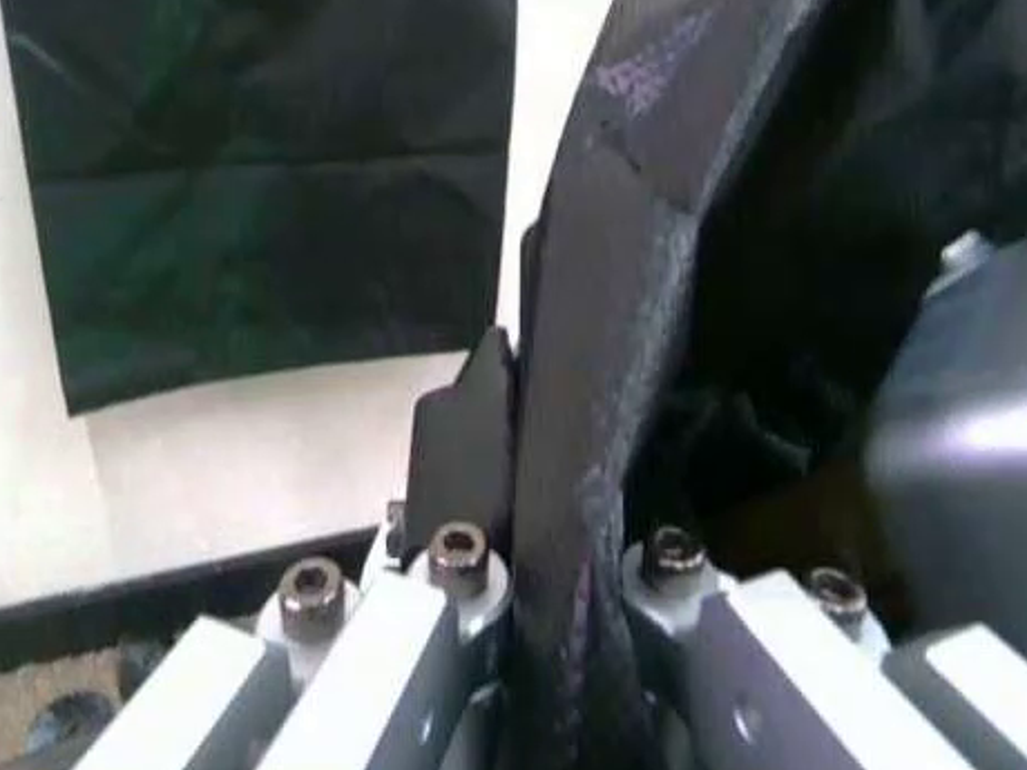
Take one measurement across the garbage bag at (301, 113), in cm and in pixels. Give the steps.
Real span ≈ 30.5 cm
Edge pixels: (21, 123), (510, 107)
Span in the image = √((510 - 21)² + (123 - 107)²) = 489 px
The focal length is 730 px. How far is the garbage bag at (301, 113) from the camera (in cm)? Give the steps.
Depth = focal length · real span / span in the image = 730 · 30.5 / 489 = 45.5 cm
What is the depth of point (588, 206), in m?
0.10
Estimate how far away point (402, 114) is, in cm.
48.6
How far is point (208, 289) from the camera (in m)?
0.48
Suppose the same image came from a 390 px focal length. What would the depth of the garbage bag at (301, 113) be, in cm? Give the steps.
Depth = focal length · real span / span in the image = 390 · 30.5 / 489 = 24.3 cm
